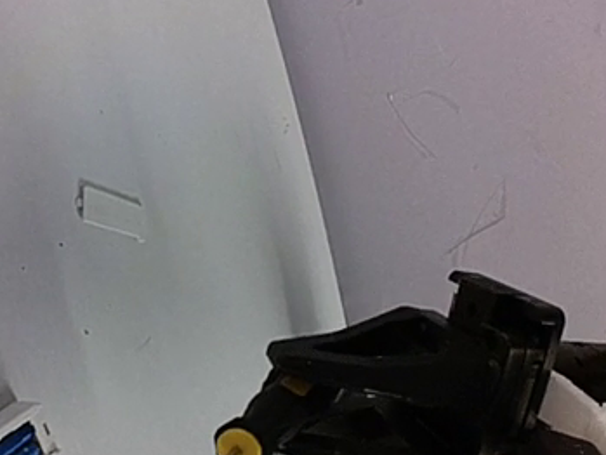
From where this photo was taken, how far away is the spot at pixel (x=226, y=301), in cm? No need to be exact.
50 centimeters
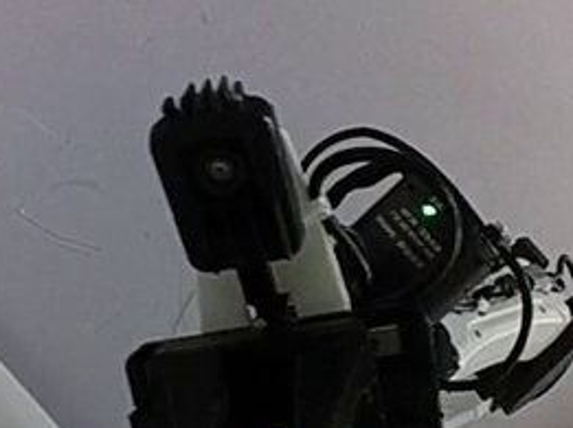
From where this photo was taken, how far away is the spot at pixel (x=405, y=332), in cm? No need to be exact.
24 centimeters
